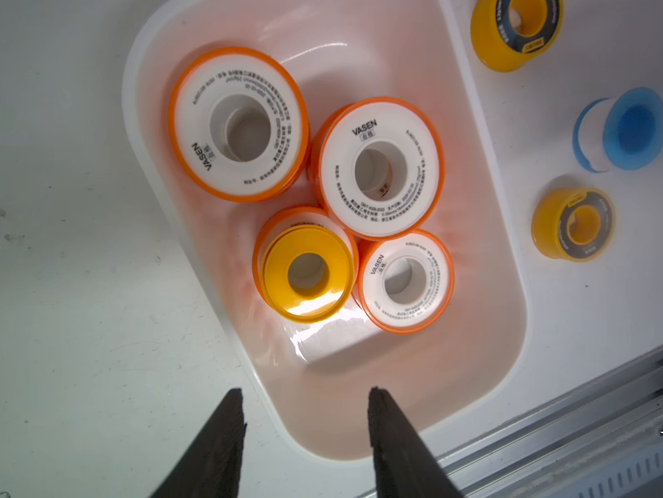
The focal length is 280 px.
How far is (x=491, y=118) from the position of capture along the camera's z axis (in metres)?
0.218

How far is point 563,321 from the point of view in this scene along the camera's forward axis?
25.9cm

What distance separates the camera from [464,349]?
0.204 meters

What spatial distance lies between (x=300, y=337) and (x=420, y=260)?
0.104 metres

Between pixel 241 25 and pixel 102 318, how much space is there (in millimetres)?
199

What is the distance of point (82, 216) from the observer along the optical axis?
6.94 inches

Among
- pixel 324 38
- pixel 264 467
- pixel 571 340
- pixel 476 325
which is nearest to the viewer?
pixel 324 38

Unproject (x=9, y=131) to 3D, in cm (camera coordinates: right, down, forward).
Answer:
(-20.2, -6.9, 16.2)

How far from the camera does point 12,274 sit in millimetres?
173

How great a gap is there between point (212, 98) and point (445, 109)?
126mm

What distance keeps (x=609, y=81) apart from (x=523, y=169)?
0.093 meters

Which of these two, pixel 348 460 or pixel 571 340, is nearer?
pixel 348 460

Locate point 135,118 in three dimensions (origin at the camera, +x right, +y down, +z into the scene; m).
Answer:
(-0.088, -0.055, 0.119)

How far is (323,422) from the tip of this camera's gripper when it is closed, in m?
0.104

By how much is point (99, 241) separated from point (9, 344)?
0.302ft

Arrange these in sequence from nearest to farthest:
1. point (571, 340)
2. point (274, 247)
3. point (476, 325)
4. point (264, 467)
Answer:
1. point (274, 247)
2. point (476, 325)
3. point (264, 467)
4. point (571, 340)

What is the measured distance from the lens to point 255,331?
0.528ft

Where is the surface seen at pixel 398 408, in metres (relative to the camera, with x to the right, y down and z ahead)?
(0.019, 0.044, 0.084)

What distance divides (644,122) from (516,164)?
0.088 meters

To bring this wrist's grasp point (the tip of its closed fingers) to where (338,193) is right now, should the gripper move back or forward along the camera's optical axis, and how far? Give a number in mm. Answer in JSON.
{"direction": "forward", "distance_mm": 58}

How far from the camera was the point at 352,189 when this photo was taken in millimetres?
155

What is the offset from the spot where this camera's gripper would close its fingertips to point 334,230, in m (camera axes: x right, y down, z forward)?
(0.007, -0.061, 0.082)

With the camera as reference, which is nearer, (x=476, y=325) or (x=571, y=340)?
(x=476, y=325)

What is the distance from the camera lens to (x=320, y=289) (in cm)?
17.2

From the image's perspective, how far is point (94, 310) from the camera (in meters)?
0.186

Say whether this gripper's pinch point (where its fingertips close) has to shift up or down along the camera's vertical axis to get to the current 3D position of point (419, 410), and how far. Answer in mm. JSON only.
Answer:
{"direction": "down", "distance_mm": 46}

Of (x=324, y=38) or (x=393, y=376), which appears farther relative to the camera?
(x=393, y=376)
